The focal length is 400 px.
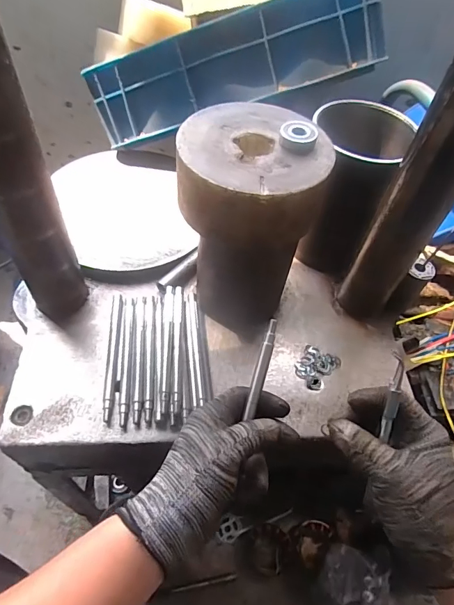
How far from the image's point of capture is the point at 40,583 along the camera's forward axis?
0.876 feet

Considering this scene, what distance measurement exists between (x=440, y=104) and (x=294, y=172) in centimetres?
12.8

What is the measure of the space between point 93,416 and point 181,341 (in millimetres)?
125

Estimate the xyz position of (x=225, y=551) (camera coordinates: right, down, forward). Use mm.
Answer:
(-3, 459, 733)

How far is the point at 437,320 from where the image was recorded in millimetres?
661

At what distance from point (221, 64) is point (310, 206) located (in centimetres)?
34.1

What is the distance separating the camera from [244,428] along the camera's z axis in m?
0.322

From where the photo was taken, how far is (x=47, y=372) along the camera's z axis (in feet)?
1.495

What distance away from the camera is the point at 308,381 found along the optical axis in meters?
0.471

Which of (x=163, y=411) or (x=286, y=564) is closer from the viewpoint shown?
(x=163, y=411)

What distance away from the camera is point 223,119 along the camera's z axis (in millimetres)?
393

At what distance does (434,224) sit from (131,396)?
1.191 feet

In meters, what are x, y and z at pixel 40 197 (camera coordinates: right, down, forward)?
(-0.176, -0.099, 0.376)

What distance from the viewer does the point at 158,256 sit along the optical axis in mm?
540

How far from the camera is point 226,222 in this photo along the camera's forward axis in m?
0.357

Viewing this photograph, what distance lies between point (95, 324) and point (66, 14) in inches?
25.50

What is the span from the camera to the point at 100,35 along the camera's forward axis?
0.688 meters

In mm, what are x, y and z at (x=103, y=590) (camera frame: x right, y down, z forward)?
(-83, 192, 266)

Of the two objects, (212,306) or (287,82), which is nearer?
(212,306)

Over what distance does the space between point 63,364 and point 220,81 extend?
0.452 metres

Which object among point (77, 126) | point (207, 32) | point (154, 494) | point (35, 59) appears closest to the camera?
point (154, 494)

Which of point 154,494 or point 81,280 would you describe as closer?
point 154,494

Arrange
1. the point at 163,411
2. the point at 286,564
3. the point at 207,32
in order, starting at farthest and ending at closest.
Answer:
the point at 286,564 > the point at 207,32 > the point at 163,411
